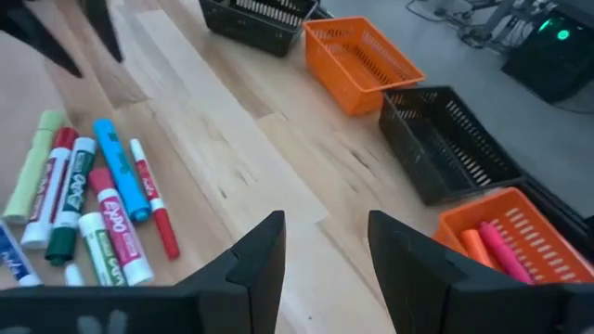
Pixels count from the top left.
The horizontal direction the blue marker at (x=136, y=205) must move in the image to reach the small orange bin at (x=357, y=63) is right.
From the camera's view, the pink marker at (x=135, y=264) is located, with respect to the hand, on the left.
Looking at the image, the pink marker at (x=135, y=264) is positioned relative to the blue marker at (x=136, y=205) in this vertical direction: down.
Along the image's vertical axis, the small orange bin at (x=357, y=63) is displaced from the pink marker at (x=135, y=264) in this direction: up.
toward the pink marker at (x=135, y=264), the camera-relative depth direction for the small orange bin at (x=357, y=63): closer
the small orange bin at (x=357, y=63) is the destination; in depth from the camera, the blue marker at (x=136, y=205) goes farther
